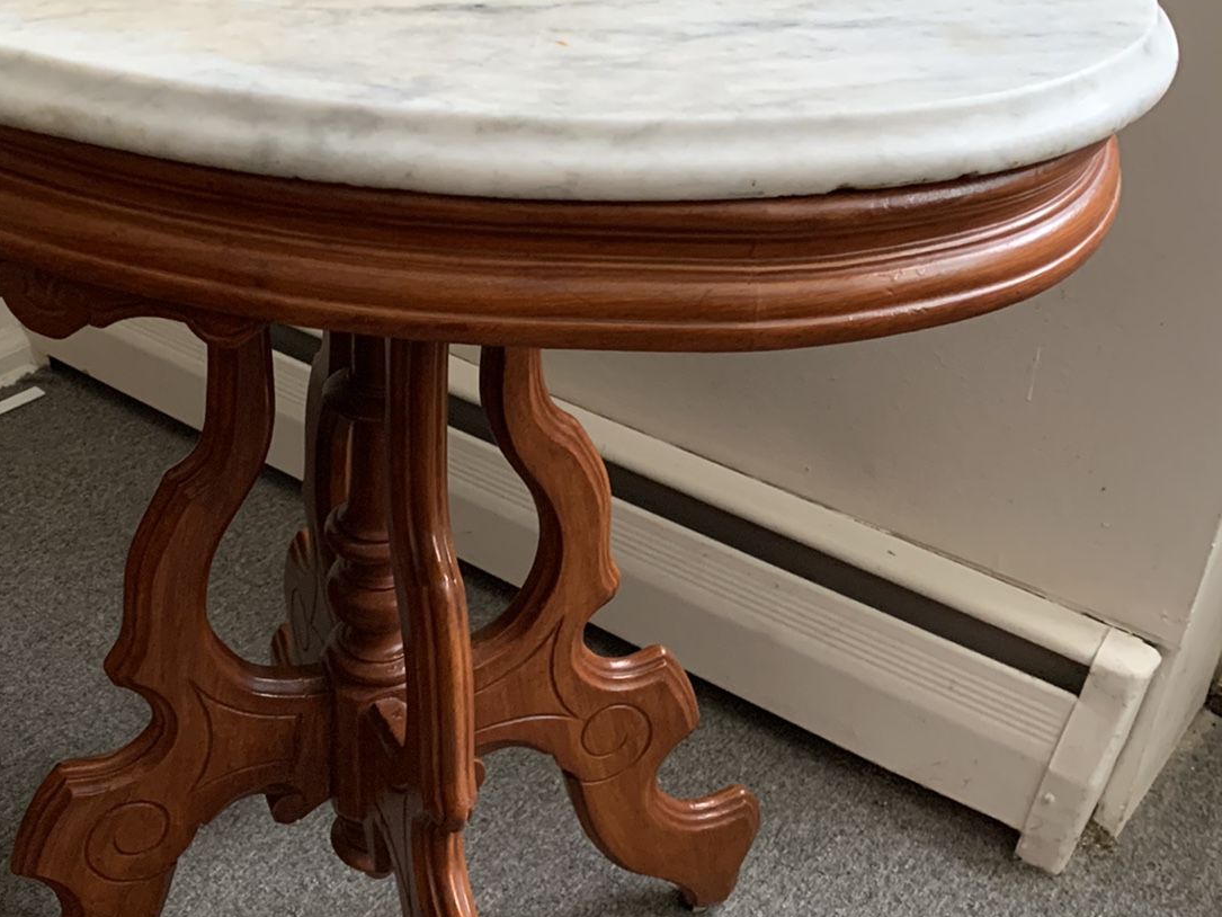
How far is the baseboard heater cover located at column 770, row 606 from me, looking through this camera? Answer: It's roughly 187.4cm from the lens.
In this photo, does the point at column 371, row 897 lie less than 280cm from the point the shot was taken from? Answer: yep
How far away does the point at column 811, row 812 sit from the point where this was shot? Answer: 181.8cm or so.
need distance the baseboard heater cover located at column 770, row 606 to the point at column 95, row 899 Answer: ~66.9cm
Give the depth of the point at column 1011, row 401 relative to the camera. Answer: About 172.5cm from the camera.
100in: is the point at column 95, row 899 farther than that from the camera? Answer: nope
